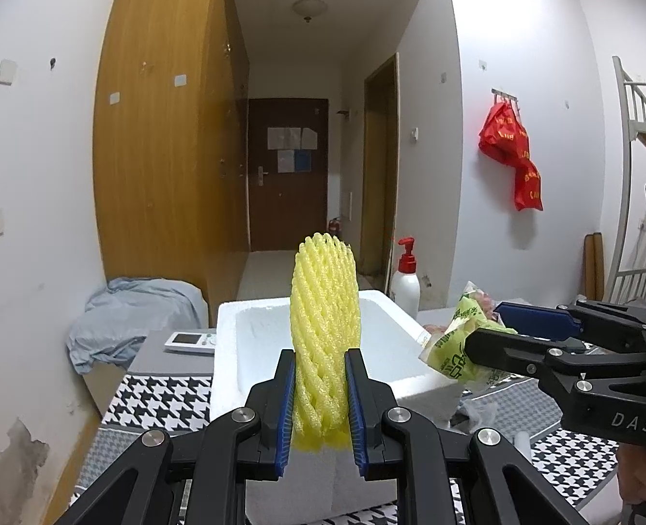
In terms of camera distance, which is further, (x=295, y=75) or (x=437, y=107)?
(x=295, y=75)

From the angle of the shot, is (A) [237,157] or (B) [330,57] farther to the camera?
(B) [330,57]

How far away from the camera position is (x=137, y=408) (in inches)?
12.84

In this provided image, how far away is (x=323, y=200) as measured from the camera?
3.949 m

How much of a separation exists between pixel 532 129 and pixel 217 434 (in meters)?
1.996

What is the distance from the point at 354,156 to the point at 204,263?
7.581 ft

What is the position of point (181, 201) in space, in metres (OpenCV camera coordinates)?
(-0.665, -0.297, 1.276)

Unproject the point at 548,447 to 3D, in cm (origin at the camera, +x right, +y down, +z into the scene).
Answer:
(29.6, 23.2, 24.5)

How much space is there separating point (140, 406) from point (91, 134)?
1.446 m

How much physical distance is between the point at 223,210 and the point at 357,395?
82.14 inches

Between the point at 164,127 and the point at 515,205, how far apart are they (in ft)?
6.186

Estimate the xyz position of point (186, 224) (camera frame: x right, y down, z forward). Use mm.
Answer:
(-649, -188, 1313)

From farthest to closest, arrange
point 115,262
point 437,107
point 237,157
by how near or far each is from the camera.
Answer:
point 237,157 > point 437,107 > point 115,262

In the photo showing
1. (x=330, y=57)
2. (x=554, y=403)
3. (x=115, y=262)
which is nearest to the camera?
(x=554, y=403)

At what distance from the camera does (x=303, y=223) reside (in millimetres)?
3993

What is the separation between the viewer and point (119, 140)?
1121mm

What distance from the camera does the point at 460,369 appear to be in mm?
133

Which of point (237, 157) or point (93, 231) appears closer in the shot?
point (93, 231)

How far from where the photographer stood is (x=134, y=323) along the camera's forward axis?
1.008 m

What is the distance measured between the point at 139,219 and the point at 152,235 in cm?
10.8

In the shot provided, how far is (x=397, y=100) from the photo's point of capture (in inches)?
77.31

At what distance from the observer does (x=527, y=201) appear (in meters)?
1.362

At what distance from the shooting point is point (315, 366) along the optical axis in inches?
4.17
